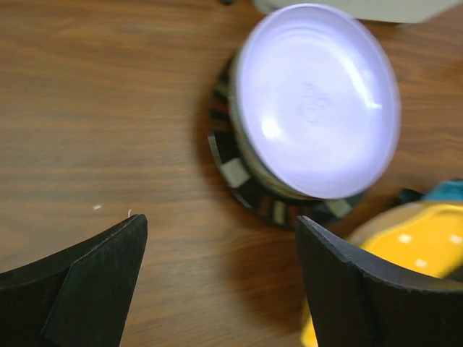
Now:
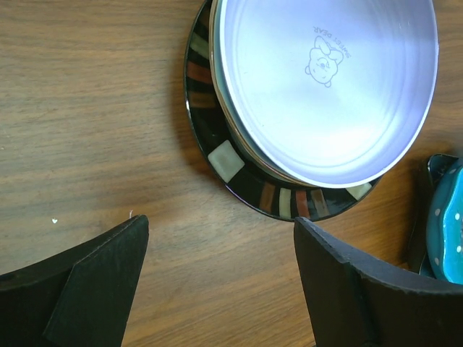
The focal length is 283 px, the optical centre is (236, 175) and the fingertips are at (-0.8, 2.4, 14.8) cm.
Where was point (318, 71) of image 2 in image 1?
[309, 113]
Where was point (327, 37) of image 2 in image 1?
[314, 90]
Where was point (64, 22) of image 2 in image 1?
[129, 66]
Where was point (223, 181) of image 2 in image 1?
[231, 188]
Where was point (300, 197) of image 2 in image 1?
[291, 209]
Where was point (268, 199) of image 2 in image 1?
[265, 207]
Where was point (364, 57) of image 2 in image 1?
[342, 104]
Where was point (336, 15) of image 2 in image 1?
[321, 75]
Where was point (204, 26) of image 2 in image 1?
[226, 75]
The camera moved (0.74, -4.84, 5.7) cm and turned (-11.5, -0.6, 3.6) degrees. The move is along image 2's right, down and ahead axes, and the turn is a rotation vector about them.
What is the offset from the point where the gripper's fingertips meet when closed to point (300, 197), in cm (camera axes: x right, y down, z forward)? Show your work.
Match in image 1: (291, 209)
Lens distortion: small
Corrected for the turn = (291, 209) rotated by (11.5, 0.6, -3.6) degrees = (294, 148)
Disparity in y = 148 - 197 = -49 px
Pixels from centre = 148 - 175 = -27 px
Depth = (focal length × move down - pixels from centre × move ahead) / disparity = (283 × (-4.84) - (-27) × 5.7) / (-49) = (-1369.72 - (-153.9)) / (-49) = -1215.82 / (-49) = 24.8 cm
Right of the camera = (x - centre x) × depth / focal length = (300 - 236) × 24.8 / 283 = 5.6 cm
Down from the camera = (y - centre y) × depth / focal length = (197 - 175) × 24.8 / 283 = 1.9 cm
From the fingertips = (right, down, depth) - fingertips = (5.6, 1.9, 24.8) - (-0.8, 2.4, 14.8) = (6.4, -0.5, 10.0) cm
Would the fingertips close on that exact spot? no
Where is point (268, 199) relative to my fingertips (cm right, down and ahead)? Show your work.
Match in image 1: (265, 207)
Lens distortion: small
Corrected for the turn = (265, 207) rotated by (11.5, 0.6, -3.6) degrees = (268, 148)
Disparity in y = 148 - 199 = -51 px
Pixels from centre = 148 - 175 = -27 px
Depth = (focal length × move down - pixels from centre × move ahead) / disparity = (283 × (-4.84) - (-27) × 5.7) / (-51) = (-1369.72 - (-153.9)) / (-51) = -1215.82 / (-51) = 23.8 cm
Right of the camera = (x - centre x) × depth / focal length = (268 - 236) × 23.8 / 283 = 2.7 cm
Down from the camera = (y - centre y) × depth / focal length = (199 - 175) × 23.8 / 283 = 2.0 cm
From the fingertips = (right, down, depth) - fingertips = (2.7, 2.0, 23.8) - (-0.8, 2.4, 14.8) = (3.5, -0.4, 9.0) cm
Would the fingertips close on that exact spot? no
